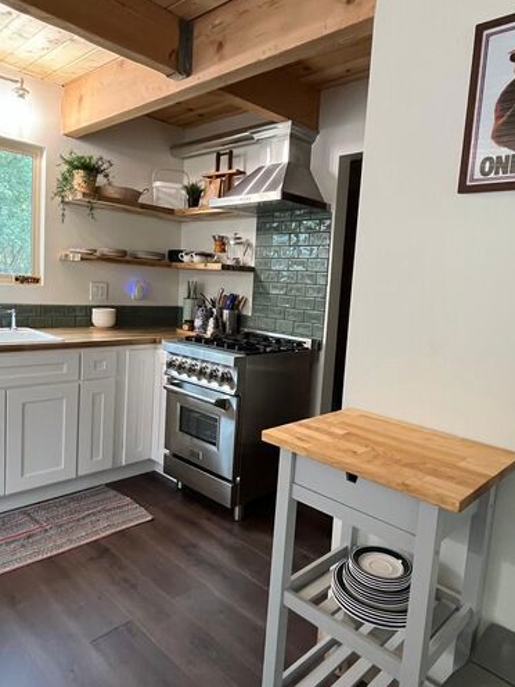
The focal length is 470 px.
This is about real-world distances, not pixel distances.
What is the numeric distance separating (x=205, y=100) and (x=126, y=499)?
2580 mm

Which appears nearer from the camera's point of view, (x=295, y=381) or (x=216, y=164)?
(x=295, y=381)

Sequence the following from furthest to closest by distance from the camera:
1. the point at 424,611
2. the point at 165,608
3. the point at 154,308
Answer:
the point at 154,308 > the point at 165,608 > the point at 424,611

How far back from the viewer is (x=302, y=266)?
9.95 feet

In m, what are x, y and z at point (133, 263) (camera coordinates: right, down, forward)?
(-0.92, -0.60, 3.51)

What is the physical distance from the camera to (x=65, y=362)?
265cm

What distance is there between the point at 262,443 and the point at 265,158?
70.3 inches

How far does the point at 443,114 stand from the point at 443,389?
0.82m

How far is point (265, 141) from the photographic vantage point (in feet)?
9.82

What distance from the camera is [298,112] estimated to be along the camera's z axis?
2.80 m

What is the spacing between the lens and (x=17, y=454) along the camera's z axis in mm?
2527

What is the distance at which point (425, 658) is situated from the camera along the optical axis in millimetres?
1060

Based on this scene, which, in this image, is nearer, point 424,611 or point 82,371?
point 424,611

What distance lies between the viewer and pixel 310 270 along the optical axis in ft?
9.81

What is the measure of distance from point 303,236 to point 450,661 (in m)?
2.30

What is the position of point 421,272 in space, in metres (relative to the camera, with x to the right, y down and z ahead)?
(0.51, -0.22, 1.45)

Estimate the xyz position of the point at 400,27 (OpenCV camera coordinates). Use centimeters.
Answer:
(45, -99, 145)

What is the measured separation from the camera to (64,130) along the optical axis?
3123 mm

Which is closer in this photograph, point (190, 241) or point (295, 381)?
point (295, 381)

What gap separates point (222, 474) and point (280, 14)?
86.5 inches

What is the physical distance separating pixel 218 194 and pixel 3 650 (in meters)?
2.73

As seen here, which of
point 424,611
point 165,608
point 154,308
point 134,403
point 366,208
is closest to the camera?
point 424,611

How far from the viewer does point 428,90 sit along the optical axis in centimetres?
140
